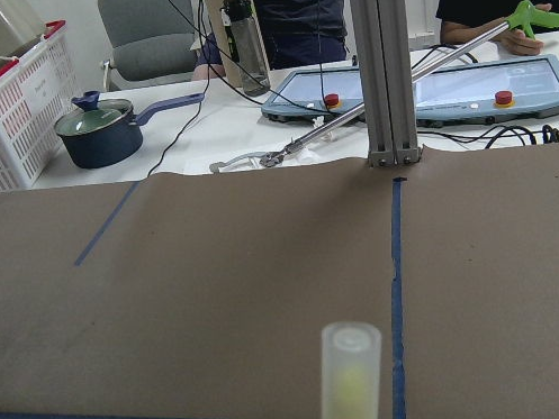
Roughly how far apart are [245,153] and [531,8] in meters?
0.686

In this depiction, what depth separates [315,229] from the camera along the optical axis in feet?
2.040

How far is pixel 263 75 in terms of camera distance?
1266 millimetres

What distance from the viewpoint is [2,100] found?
1024 millimetres

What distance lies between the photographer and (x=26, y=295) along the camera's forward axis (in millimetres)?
645

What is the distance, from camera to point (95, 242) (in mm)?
708

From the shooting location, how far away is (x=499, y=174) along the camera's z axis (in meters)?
0.625

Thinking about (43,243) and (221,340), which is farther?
(43,243)

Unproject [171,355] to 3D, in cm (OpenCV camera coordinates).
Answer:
(-10.4, 14.1, 51.3)

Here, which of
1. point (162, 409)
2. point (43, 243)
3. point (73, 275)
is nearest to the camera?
point (162, 409)

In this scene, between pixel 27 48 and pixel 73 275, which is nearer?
pixel 73 275

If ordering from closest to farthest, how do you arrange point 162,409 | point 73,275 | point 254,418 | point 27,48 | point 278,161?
1. point 254,418
2. point 162,409
3. point 73,275
4. point 278,161
5. point 27,48

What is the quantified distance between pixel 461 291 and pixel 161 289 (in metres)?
0.325

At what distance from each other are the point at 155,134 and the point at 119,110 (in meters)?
0.105

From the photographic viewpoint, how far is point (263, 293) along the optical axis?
1.815ft

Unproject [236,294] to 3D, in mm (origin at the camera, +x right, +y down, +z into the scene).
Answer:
(-45, 91, 561)

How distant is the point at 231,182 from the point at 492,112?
1.596 ft

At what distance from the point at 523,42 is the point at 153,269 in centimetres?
92.7

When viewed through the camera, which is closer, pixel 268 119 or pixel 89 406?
pixel 89 406

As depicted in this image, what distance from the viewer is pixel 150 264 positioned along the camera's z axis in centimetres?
64.1

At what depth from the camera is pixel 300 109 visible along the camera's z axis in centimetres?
108.3

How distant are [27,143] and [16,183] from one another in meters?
0.089

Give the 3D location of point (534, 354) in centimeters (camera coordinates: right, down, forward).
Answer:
(20.9, 11.9, 42.2)
